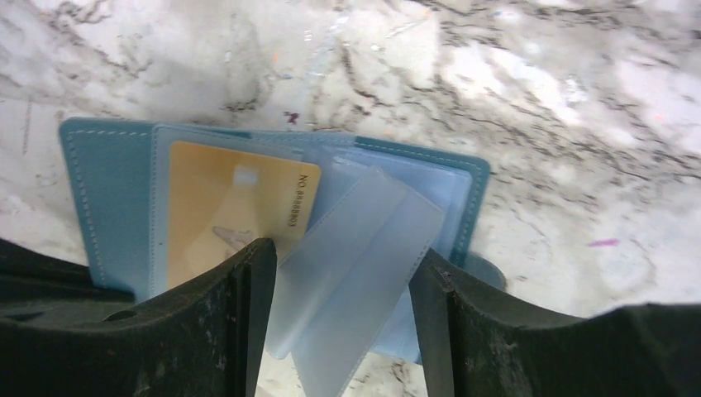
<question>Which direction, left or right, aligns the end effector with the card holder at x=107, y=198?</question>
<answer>left</answer>
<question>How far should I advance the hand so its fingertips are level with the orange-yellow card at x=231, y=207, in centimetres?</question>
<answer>0.5</answer>
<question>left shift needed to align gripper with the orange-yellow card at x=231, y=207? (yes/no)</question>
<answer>yes</answer>
